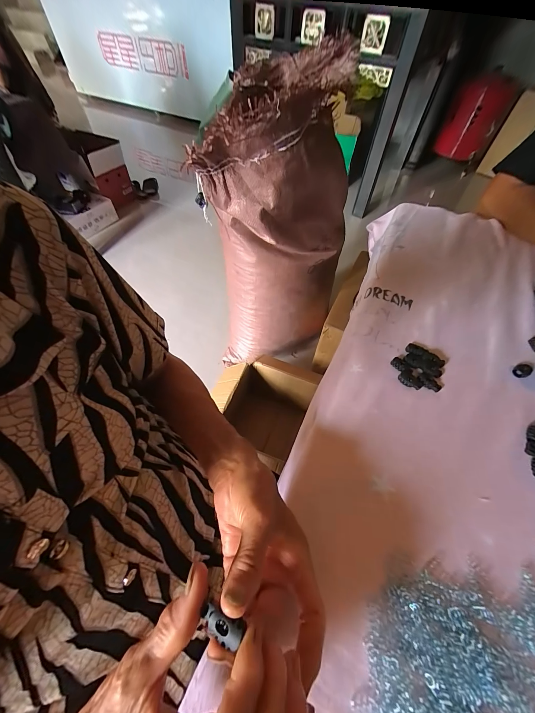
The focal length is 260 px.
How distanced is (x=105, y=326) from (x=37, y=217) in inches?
3.56

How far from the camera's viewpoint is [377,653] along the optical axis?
20.4 centimetres

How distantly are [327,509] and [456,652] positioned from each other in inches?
5.03

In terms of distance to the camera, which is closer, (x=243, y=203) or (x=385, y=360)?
(x=385, y=360)

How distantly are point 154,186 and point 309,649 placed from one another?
182.8 cm

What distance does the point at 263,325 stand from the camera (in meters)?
0.798

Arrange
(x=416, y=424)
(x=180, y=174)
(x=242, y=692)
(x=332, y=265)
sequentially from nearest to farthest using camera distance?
1. (x=242, y=692)
2. (x=416, y=424)
3. (x=332, y=265)
4. (x=180, y=174)

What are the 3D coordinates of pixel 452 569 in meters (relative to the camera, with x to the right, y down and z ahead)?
(0.164, 0.189, 0.235)

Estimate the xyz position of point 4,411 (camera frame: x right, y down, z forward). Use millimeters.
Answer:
(-167, 35, 168)

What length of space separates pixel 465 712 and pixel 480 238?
2.367 feet

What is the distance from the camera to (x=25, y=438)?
0.179 metres

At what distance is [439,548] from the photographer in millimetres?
244

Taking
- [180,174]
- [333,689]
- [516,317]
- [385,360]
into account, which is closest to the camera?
[333,689]

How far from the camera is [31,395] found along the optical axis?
7.04 inches

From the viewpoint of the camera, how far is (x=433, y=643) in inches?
8.03

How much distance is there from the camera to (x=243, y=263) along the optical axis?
0.644 meters

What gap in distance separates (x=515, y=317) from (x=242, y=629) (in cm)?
55.0

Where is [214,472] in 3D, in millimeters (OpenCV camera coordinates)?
(-51, 112, 256)

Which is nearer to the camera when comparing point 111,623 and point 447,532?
point 111,623

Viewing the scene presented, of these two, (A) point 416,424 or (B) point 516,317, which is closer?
(A) point 416,424

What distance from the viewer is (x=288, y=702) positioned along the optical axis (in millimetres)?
143

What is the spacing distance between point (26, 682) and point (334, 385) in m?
0.365

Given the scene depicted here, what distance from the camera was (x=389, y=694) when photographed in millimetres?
192
